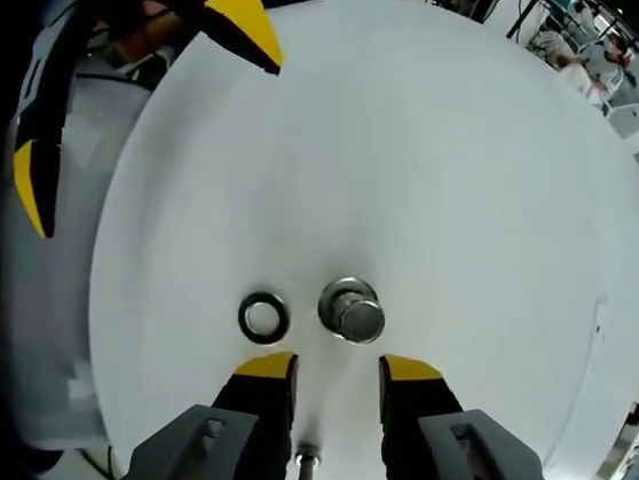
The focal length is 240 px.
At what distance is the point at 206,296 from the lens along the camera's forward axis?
0.15 metres

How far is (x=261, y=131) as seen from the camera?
174 millimetres

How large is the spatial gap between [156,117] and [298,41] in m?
0.17

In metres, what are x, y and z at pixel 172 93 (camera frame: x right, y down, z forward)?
(-0.160, -0.160, 0.192)

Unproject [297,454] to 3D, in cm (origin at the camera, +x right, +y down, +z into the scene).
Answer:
(-1.8, 15.5, 12.6)

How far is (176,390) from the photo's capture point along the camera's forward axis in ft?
0.46

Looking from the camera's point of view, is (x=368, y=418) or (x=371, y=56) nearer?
(x=368, y=418)

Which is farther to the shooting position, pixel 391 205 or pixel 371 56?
pixel 371 56

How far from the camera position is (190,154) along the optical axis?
0.17m

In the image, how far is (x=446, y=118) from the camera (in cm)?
17.3

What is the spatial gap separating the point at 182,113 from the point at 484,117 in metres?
0.29

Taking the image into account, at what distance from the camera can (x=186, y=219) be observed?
0.16m

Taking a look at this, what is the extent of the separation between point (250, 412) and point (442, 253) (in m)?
0.15

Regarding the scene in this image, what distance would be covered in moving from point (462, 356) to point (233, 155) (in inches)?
8.95

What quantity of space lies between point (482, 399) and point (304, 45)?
0.37m

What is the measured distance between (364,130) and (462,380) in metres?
0.20

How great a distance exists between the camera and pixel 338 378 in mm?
140

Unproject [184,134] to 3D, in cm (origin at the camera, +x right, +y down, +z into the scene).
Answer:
(-12.0, -9.5, 17.9)

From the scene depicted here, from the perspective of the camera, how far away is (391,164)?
0.17 meters

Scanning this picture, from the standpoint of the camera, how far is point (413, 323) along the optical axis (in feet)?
0.47
